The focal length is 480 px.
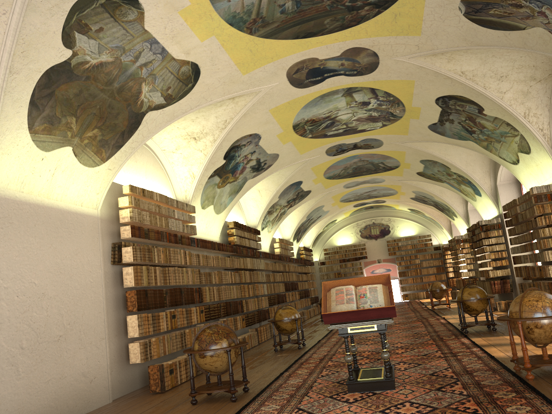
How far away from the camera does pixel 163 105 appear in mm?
11060

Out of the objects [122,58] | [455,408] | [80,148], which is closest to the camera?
[455,408]

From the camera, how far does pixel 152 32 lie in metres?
8.96

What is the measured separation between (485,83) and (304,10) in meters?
5.65

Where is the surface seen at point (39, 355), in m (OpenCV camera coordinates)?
(-4.14, 2.59, 8.35)

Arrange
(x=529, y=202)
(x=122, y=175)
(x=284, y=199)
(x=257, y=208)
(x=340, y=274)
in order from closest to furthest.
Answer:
(x=122, y=175)
(x=529, y=202)
(x=257, y=208)
(x=284, y=199)
(x=340, y=274)

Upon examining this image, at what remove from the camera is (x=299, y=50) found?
11508 mm

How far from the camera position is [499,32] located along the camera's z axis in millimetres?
9927

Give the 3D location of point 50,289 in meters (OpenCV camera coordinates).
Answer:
(-4.20, 1.54, 8.88)

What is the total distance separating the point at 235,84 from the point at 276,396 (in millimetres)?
7408

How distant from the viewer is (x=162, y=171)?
14690 mm

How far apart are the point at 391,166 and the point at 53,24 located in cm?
1902

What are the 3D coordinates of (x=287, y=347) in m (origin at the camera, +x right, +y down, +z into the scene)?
(0.37, 4.74, 16.08)

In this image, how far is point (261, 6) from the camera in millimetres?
9493

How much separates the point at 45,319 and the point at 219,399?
3531 millimetres

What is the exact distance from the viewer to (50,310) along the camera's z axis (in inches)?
347

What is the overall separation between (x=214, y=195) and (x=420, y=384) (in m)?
10.3

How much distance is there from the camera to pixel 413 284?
37.6 metres

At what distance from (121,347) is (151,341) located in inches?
27.0

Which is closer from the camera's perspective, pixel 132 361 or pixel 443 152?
pixel 132 361

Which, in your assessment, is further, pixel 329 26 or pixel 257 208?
pixel 257 208

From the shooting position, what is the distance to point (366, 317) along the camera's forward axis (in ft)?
26.9
